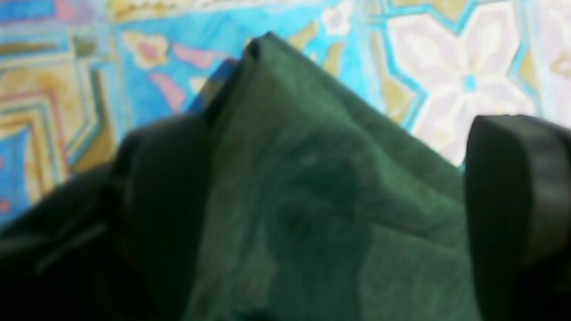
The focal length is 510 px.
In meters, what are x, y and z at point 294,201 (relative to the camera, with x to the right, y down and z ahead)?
(0.003, 0.013, 0.160)

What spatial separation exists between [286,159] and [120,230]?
7.9 centimetres

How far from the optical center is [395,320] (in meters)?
0.17

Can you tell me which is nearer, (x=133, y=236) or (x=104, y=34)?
(x=133, y=236)

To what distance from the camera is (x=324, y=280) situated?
0.532 feet

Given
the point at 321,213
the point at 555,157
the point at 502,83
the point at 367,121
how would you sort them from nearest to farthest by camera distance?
the point at 555,157, the point at 321,213, the point at 367,121, the point at 502,83

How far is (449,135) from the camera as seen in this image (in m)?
0.20

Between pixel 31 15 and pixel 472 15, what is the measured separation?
0.17 m

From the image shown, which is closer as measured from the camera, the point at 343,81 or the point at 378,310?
the point at 378,310

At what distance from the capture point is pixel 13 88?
169mm

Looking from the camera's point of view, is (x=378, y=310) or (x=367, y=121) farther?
(x=367, y=121)

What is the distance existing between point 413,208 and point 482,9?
10.5 cm

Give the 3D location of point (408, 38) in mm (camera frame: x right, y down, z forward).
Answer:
(51, -50, 207)

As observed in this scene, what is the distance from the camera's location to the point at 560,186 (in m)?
0.07

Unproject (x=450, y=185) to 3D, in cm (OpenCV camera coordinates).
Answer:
(6.5, 1.0, 19.2)

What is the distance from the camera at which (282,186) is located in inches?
6.20

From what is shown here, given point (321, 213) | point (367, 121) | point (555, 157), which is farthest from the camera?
point (367, 121)

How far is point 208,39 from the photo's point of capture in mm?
186

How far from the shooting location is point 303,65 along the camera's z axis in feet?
0.56

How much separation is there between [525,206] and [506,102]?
6.19 inches

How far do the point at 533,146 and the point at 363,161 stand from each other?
0.09m

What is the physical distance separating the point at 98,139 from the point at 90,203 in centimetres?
9.8

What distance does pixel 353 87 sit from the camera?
0.20 meters
